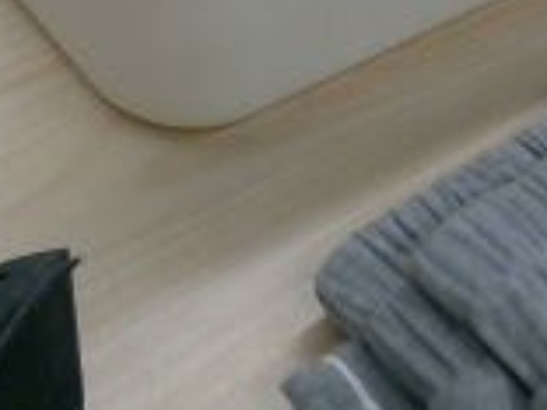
What distance is point x=503, y=383 from the camera at?
roughly 14.6 cm

i need the depth for point x=166, y=117
roughly 21.1 cm

Say the depth of point x=517, y=229.
roughly 16.1 cm

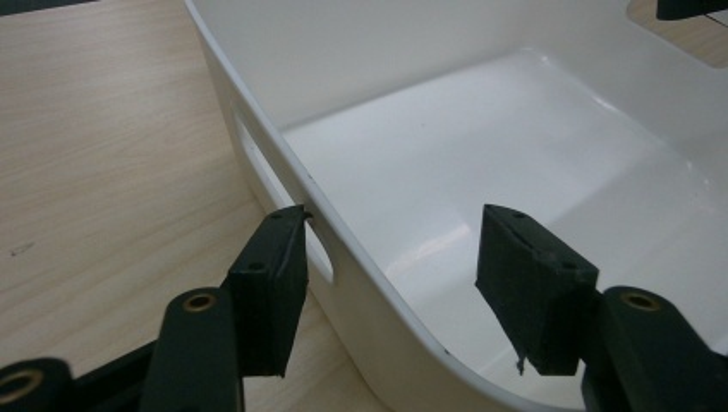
What distance is point x=270, y=261 from the camera at?
roughly 7.1 cm

i need the depth for point x=366, y=26
roughly 22.1 cm

Say the depth of point x=133, y=304.
roughly 16.0 cm

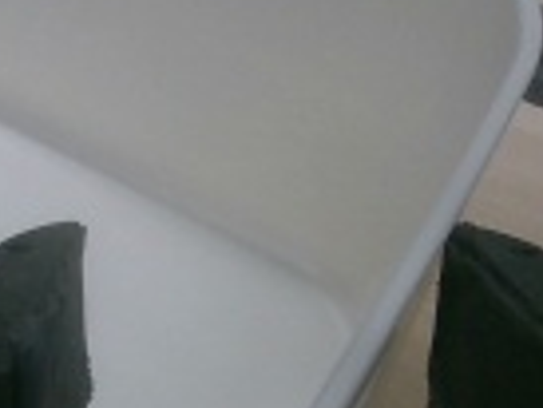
What distance is point x=326, y=25 from the camera at?
roughly 17.6 cm

i need the depth for point x=386, y=124
roughly 17.8 cm

Say the depth of point x=188, y=9.
roughly 19.2 cm

